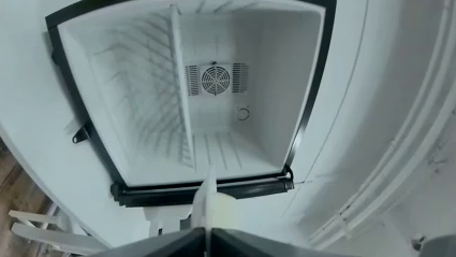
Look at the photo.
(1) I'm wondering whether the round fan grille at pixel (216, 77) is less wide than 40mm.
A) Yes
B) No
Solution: B) No
